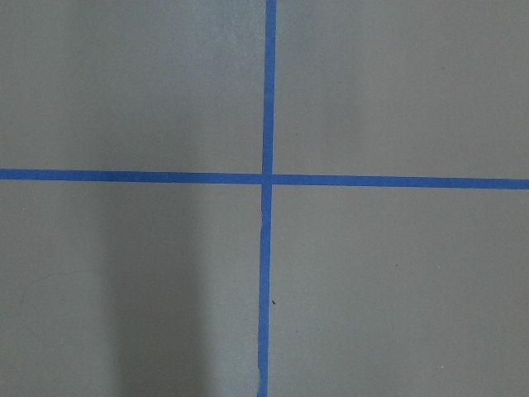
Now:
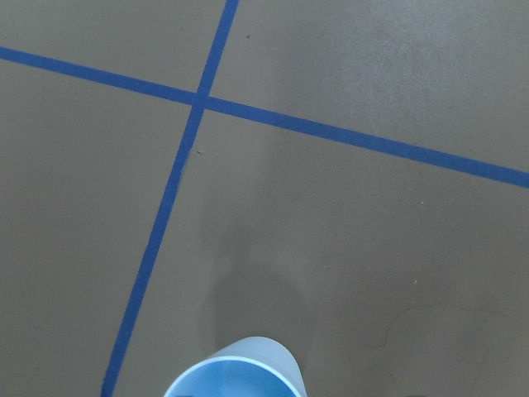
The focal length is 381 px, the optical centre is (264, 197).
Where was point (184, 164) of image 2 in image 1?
out of view
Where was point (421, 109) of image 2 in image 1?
[5, 142]
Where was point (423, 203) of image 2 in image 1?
[23, 209]
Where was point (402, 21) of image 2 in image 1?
out of view
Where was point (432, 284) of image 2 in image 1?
[43, 263]
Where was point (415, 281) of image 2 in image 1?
[31, 264]
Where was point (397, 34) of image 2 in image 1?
out of view
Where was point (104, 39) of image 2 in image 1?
out of view
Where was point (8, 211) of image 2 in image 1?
out of view
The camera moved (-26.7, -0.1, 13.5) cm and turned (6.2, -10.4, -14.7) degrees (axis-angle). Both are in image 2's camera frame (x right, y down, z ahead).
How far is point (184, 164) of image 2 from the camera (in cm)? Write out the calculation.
Match in image 1: out of view, so can't triangulate
Depth ≈ 28.2 cm
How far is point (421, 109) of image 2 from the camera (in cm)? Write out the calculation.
Match in image 1: (5, 142)
Lens distortion: small
Corrected for the turn = (5, 142) rotated by (-6.2, 10.4, 14.7) degrees = (113, 138)
Disparity in x = 113 − 421 = -308 px
Pixels from centre = 113 − 264 = -151 px
Depth = (focal length × move right − pixels from centre × move ahead) / disparity = (381 × (-26.7) − (-151) × 13.5) / (-308) = (-10172.7 − (-2038.5)) / (-308) = -8134.2 / (-308) = 26.4 cm
